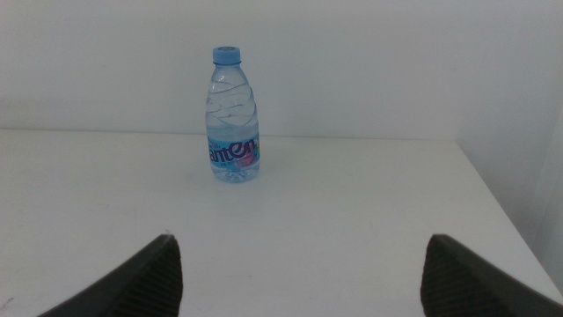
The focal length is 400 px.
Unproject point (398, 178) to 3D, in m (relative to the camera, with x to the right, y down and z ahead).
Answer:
(0.164, 0.024, 0.529)

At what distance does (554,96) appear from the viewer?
58.4 cm

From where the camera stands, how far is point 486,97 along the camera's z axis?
1.948 feet

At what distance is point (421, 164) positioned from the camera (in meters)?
0.567

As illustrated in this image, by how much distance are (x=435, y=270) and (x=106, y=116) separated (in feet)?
2.135

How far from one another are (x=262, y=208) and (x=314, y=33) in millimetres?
270

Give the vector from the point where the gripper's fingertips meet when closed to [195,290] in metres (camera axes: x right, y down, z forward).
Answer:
(-0.077, 0.081, 0.229)

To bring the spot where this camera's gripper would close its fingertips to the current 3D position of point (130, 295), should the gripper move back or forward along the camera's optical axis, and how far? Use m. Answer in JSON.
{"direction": "back", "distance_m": 0.033}

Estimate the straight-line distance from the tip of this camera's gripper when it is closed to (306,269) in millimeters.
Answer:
265

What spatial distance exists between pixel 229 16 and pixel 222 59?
14.3cm

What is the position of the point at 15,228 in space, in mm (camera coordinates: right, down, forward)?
(-279, 73, 428)

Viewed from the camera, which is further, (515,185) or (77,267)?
(515,185)

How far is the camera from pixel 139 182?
1.703 ft

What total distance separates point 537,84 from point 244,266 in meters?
0.504

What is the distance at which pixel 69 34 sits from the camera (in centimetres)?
60.2

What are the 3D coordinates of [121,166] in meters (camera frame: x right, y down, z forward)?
(-0.215, 0.009, 0.557)

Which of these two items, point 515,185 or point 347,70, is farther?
point 515,185

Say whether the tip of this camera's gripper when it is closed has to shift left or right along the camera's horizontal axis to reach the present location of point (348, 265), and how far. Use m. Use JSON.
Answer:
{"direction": "right", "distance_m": 0.062}

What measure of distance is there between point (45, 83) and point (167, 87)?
7.92 inches

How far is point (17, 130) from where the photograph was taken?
2.209 feet

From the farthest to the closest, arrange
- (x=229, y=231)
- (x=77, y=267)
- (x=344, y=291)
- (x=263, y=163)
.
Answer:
(x=263, y=163) > (x=229, y=231) > (x=77, y=267) > (x=344, y=291)

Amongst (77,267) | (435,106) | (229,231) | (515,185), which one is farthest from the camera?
(515,185)

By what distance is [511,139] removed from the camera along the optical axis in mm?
621

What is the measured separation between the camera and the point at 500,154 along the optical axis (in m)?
0.635

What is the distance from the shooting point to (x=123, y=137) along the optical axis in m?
0.651

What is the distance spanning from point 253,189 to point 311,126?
0.608 ft

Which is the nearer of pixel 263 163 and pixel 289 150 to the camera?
pixel 263 163
